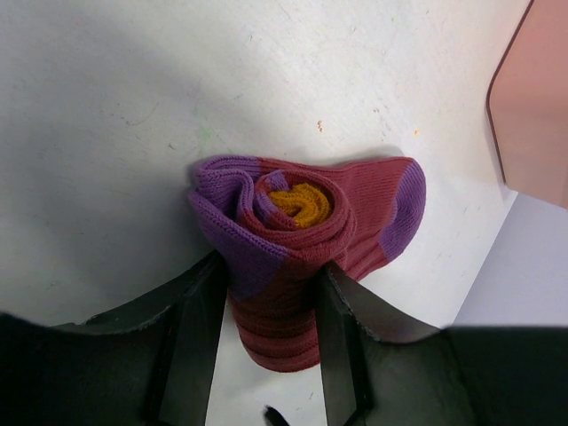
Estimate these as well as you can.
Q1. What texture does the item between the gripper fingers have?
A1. It has a knitted texture with fine ribbed lines.

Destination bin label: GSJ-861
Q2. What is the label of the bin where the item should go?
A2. GSJ-861

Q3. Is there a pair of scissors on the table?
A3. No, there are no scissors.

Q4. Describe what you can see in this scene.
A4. A dark gripper is at a rolled-up knitted item that looks like a sock, coloured maroon and purple with a bit of orange-yellow inside. It is on a pale surface with a few tiny specks on it. Part of a plain pinkish-brown object shows in the top right corner.

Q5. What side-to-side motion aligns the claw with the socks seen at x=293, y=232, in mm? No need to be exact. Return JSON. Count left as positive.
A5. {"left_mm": -10}

